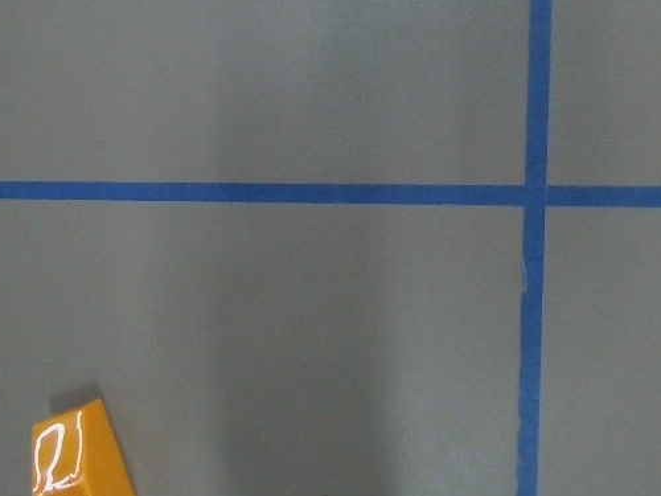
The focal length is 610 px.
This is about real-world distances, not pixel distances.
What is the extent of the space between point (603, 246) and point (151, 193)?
8.90 inches

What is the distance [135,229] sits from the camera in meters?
0.32

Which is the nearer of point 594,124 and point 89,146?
point 594,124

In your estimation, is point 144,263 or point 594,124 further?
point 144,263

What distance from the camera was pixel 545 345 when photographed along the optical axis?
0.30 meters

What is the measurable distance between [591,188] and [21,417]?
31.9 centimetres

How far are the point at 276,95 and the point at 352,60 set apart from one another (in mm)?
42

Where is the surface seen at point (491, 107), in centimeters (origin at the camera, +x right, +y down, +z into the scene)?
(7.7, -6.8, 29.8)

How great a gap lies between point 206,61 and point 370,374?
181 millimetres

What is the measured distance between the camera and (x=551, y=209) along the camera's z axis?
0.30 meters

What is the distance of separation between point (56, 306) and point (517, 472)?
253 mm

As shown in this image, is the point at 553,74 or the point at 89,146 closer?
the point at 553,74

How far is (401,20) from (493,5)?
0.04 meters

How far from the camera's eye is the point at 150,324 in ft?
1.05

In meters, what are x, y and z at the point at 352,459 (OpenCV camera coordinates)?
(0.011, 0.107, 0.314)

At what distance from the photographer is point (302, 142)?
308mm

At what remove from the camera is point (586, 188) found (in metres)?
0.30

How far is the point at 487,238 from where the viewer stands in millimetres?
302

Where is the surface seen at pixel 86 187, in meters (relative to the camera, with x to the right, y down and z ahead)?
(-0.131, -0.033, 0.321)

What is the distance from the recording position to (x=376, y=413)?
312 millimetres

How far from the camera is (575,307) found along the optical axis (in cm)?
30.0
